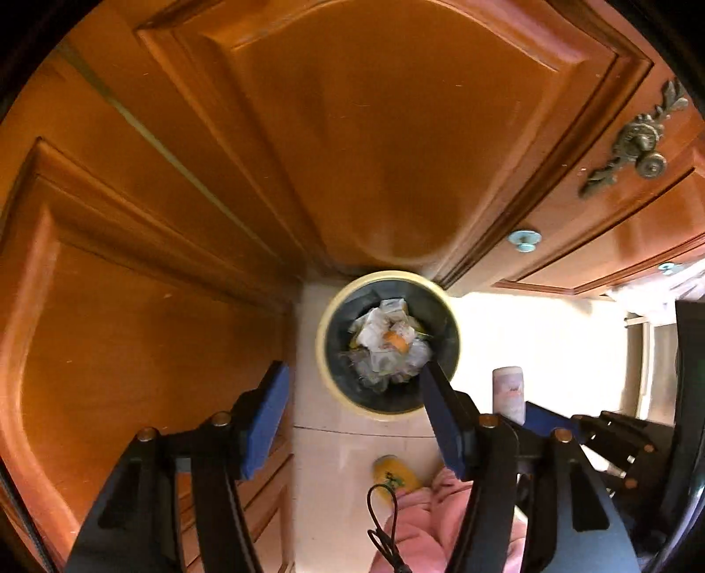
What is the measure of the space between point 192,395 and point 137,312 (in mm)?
114

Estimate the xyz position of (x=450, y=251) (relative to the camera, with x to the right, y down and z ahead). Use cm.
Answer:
(13.2, -6.2, 33.7)

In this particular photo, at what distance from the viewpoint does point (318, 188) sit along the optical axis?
233 millimetres

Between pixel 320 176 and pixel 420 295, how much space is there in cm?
30.6

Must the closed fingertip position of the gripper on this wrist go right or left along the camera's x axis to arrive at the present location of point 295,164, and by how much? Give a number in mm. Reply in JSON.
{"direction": "left", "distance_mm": 43}

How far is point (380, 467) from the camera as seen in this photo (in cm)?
54.4

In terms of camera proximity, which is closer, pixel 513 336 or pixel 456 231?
pixel 456 231

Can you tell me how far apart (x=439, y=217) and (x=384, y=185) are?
2.93 inches

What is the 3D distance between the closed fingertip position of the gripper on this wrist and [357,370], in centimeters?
42.8

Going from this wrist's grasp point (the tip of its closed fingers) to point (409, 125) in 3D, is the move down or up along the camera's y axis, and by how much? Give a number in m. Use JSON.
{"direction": "up", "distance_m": 0.141}

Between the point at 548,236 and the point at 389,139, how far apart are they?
20.4 cm

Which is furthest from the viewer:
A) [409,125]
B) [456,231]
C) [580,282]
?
[580,282]

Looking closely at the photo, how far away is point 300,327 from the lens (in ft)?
2.084

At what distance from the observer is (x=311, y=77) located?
109 millimetres

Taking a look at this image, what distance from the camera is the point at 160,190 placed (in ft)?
0.550

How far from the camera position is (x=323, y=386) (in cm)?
60.8

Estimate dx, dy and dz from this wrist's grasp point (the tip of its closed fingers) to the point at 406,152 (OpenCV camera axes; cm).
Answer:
(3.9, -13.6, 3.6)

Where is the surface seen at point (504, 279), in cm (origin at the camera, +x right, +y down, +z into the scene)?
(29.7, -3.8, 46.2)

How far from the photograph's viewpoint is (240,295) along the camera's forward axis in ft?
1.185

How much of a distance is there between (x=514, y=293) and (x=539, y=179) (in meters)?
0.490

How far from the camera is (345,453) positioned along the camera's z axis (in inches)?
22.53

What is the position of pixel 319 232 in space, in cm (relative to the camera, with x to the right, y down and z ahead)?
(-3.8, -8.4, 33.6)

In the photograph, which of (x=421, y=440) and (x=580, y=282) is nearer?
(x=580, y=282)

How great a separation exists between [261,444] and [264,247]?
0.348 metres

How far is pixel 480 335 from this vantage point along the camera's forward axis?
59.1cm

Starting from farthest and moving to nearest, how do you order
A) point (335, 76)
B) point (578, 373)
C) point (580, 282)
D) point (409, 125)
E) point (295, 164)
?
1. point (578, 373)
2. point (580, 282)
3. point (295, 164)
4. point (409, 125)
5. point (335, 76)

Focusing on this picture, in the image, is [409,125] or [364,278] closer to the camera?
[409,125]
